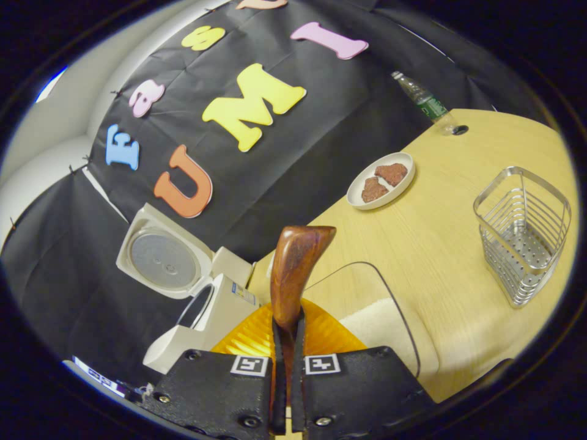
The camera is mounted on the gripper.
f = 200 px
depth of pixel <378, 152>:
613 millimeters.
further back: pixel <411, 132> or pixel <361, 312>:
Pixel <411, 132>.
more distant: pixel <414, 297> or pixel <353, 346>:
Pixel <414, 297>.
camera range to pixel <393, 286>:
241 millimeters.
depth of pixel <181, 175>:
727 millimeters.
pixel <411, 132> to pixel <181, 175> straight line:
950 millimeters.
